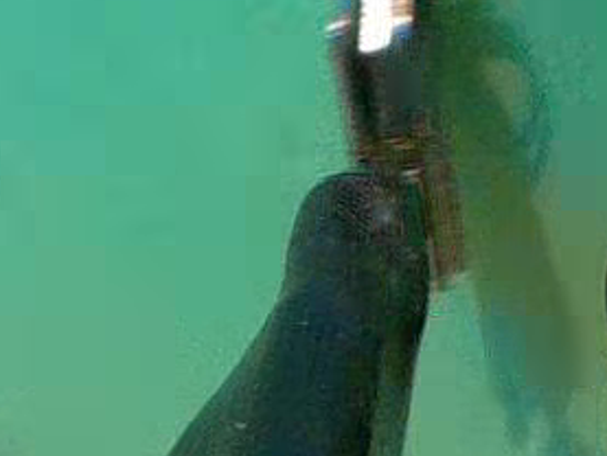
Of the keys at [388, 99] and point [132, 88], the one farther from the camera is point [132, 88].
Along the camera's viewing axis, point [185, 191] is 14.9 centimeters out.
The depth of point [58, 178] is 15.9 centimeters.
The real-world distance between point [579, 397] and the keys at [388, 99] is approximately 6.8 centimeters.
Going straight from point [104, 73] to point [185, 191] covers 2.3 centimeters.
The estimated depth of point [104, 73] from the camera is 14.0 centimeters.
